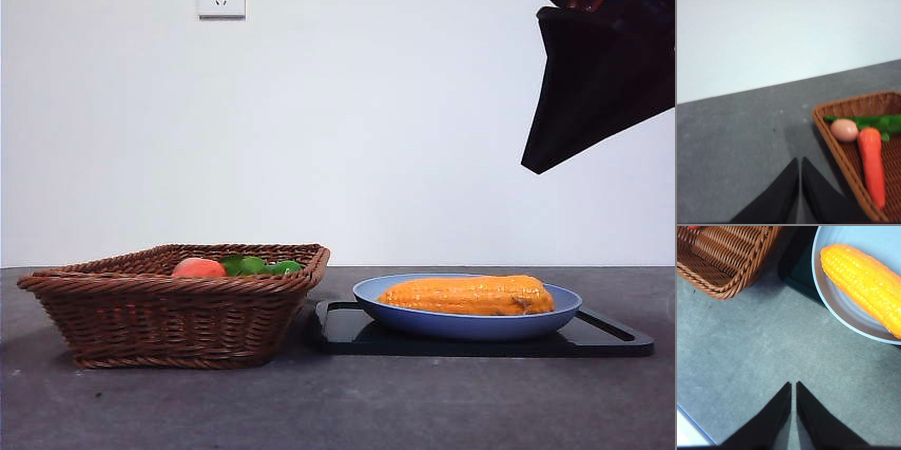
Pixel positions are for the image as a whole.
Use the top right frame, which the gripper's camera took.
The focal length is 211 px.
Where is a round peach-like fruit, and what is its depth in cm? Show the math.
Location: (844, 129)
Opposite edges: (844, 118), (844, 141)
Apparent span = 141 - 118 = 23 px
Real span ≈ 4.4 cm
Distance = focal length * real span / apparent span = 211 * 4.4 / 23 = 40.4 cm
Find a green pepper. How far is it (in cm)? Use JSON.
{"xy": [885, 123], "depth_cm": 40.0}
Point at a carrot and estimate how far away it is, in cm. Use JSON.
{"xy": [872, 163], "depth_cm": 32.1}
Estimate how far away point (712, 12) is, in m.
0.63
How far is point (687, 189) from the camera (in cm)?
38.7
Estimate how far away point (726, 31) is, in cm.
66.3
